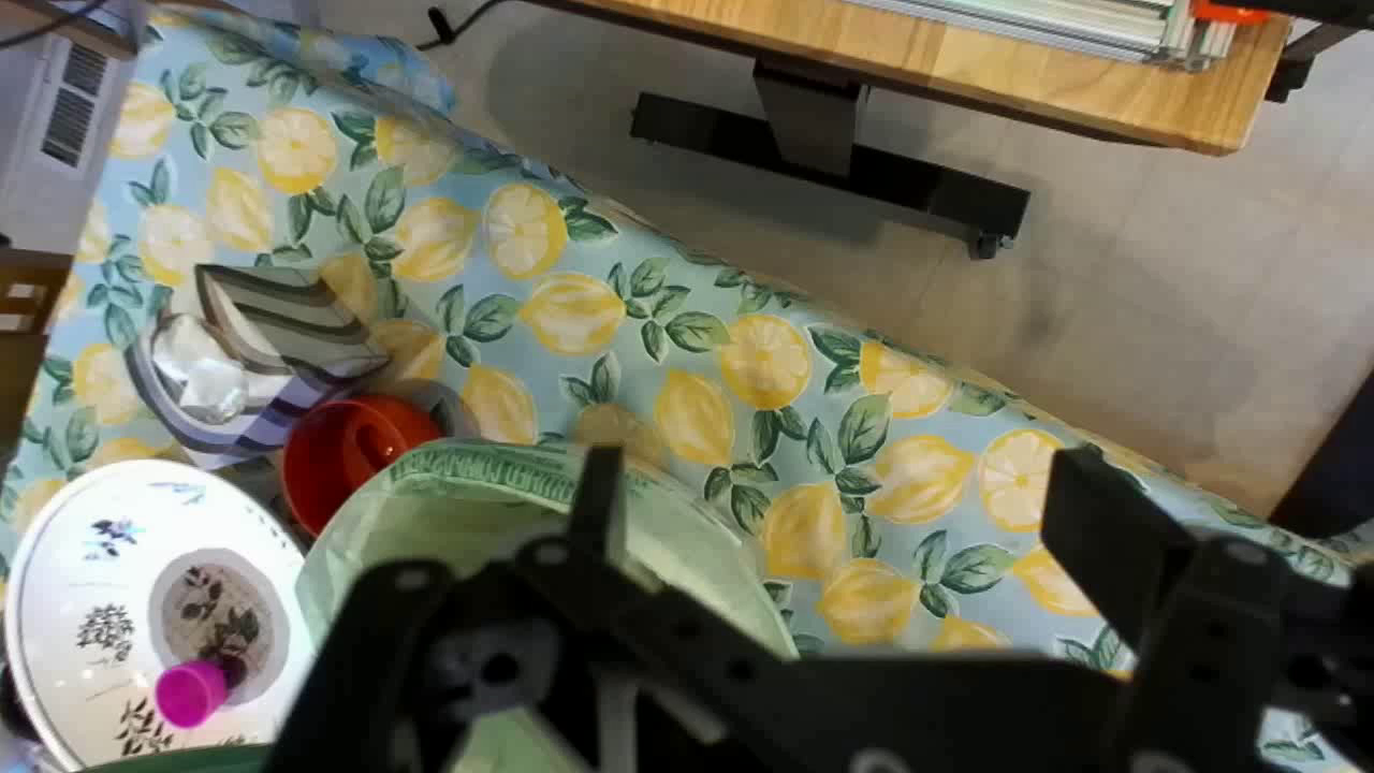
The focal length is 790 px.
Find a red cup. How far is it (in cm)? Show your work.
Pixel: (334, 451)
Edge pixels: (285, 497), (406, 399)
Size in pixels = sqrt((406 - 285)^2 + (497 - 399)^2) = 156 px
Actual size ≈ 12.8 cm
Depth = focal length * actual size / size in pixels = 790 * 12.8 / 156 = 64.8 cm
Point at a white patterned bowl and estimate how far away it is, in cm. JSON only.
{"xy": [97, 589], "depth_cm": 76.7}
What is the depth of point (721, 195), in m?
1.516
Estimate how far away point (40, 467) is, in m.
0.805
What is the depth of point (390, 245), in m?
0.696
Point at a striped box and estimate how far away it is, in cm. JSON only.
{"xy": [290, 321], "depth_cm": 61.9}
